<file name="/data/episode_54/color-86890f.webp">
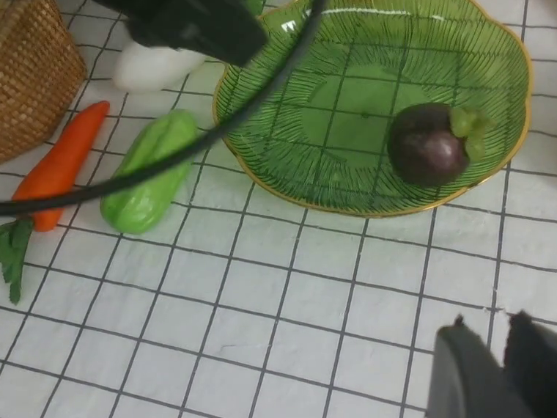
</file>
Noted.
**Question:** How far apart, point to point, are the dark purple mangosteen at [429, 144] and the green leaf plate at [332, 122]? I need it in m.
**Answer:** approximately 0.108 m

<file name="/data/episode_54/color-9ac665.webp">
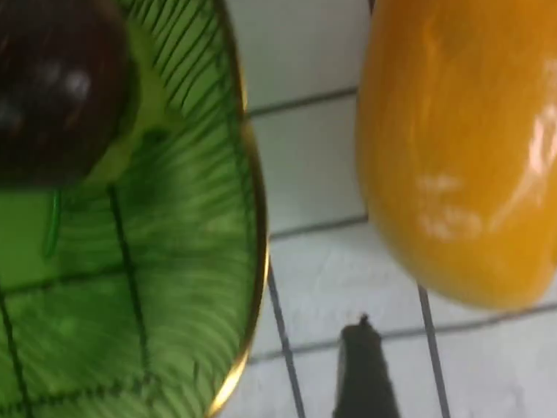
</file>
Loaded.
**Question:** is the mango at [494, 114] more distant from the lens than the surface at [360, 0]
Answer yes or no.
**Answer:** no

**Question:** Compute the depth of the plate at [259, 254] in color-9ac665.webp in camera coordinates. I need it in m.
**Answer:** approximately 0.193 m

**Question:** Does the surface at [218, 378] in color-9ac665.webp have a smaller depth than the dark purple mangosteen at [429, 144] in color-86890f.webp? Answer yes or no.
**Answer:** yes

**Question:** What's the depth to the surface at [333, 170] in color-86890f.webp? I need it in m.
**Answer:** approximately 0.549 m

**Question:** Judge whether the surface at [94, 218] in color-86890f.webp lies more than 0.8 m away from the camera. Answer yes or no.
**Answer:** no

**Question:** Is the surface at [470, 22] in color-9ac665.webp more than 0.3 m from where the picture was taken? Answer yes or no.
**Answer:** no

